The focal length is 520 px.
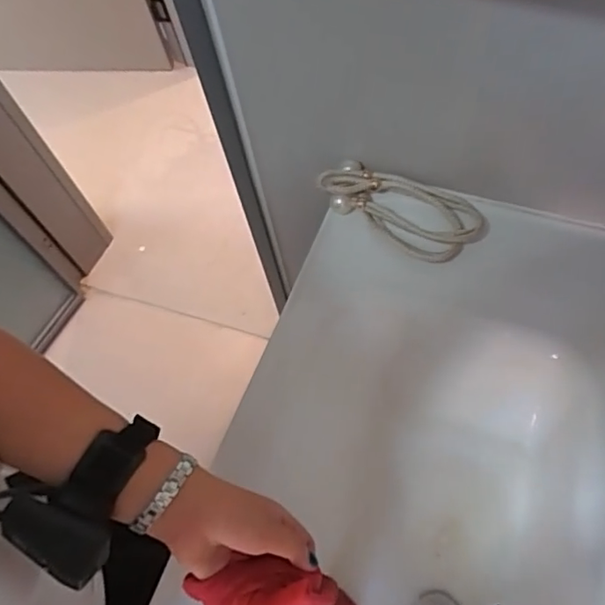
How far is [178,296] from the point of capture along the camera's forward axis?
1639 mm

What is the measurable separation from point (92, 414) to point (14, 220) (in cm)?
110.3

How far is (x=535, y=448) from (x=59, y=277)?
4.470 ft

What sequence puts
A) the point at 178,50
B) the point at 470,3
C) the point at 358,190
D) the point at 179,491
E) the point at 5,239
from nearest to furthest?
the point at 179,491, the point at 470,3, the point at 358,190, the point at 5,239, the point at 178,50

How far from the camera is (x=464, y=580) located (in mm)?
613

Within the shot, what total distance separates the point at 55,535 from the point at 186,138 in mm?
1787

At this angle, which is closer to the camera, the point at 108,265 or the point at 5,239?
the point at 5,239

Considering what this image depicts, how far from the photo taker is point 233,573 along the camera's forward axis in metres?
0.432

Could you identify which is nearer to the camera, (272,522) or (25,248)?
(272,522)

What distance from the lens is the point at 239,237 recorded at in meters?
1.625

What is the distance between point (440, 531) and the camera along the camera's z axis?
65.2 cm

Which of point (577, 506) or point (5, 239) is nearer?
point (577, 506)

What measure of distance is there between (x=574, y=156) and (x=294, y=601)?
0.552 m

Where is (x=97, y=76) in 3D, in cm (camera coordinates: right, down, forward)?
(-80.5, -91.3, 213.7)

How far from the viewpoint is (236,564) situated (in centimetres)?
43.6

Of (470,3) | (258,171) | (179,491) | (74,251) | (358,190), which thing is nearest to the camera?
(179,491)

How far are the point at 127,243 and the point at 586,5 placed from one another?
1554 millimetres

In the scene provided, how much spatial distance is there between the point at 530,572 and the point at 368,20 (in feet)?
2.059

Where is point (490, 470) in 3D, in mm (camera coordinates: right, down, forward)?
(236, 206, 646)

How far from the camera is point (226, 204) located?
164.6 cm

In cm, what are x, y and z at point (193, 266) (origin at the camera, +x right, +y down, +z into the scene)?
(-32.3, -11.8, 165.6)

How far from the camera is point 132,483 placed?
400mm

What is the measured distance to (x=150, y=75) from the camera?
209.5cm
